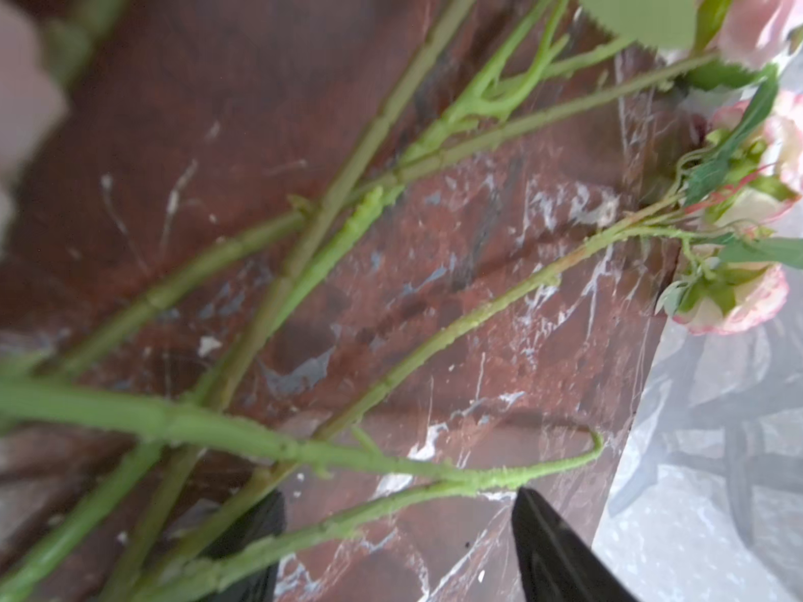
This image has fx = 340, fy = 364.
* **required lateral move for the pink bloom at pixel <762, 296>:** right
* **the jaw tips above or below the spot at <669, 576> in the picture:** above
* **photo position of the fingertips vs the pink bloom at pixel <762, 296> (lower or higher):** lower
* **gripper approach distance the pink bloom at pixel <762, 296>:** 0.125m
